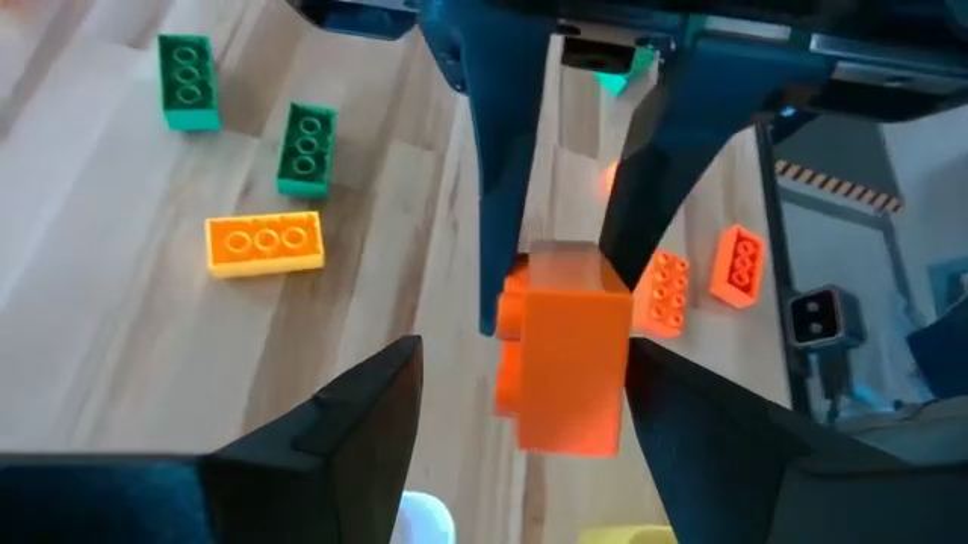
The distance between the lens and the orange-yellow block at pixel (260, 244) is 0.30 m.
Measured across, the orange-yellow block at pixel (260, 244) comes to 0.04 m.
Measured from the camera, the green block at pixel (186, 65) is 0.33 m away.
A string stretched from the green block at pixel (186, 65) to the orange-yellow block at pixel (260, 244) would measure 0.14 m.
